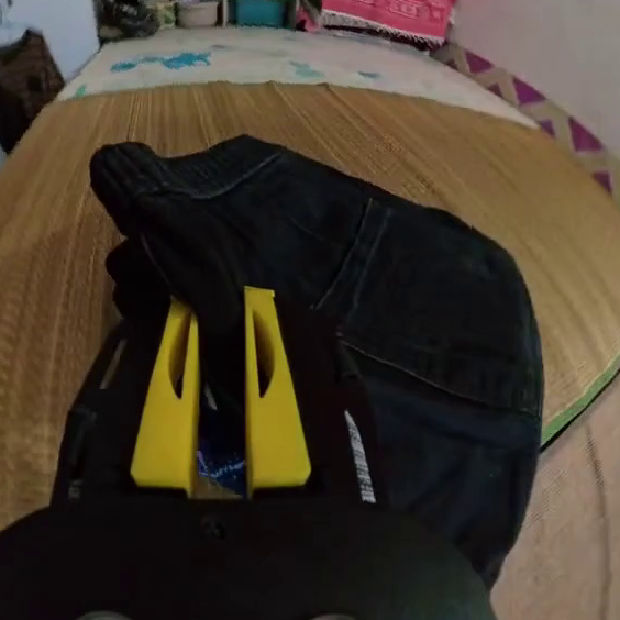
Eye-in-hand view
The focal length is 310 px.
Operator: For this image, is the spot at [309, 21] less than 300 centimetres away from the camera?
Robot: yes
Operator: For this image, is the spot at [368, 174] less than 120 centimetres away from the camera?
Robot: yes
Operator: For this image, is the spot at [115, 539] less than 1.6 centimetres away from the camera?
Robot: no
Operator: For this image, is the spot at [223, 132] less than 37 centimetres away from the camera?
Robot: no
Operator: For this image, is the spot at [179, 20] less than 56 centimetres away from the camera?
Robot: no
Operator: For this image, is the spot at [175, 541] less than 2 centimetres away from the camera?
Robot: no
